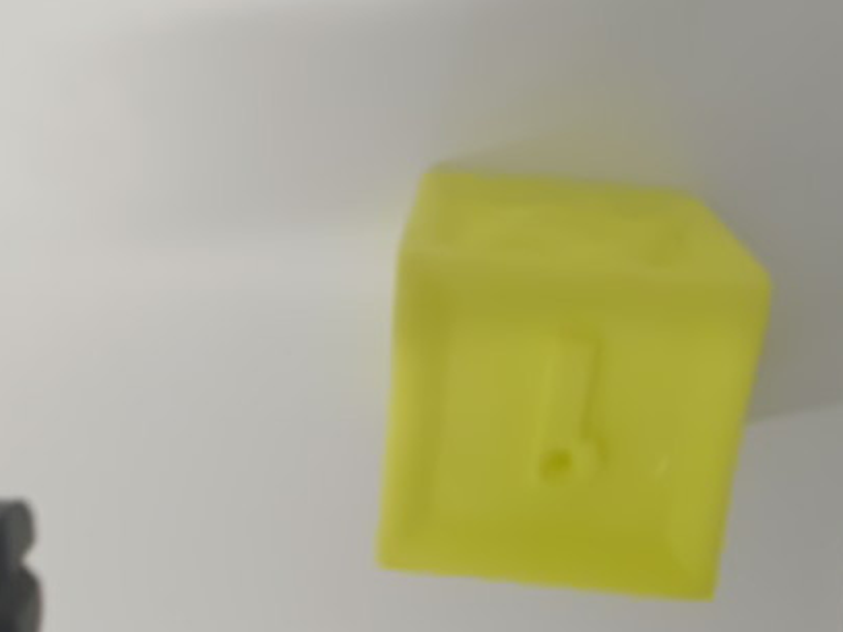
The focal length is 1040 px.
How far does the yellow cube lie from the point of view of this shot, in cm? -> I'd say 15.5 centimeters.
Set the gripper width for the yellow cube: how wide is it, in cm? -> I'd estimate 5.2 centimeters.
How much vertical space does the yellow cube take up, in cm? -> Its top is 5.6 centimeters up.
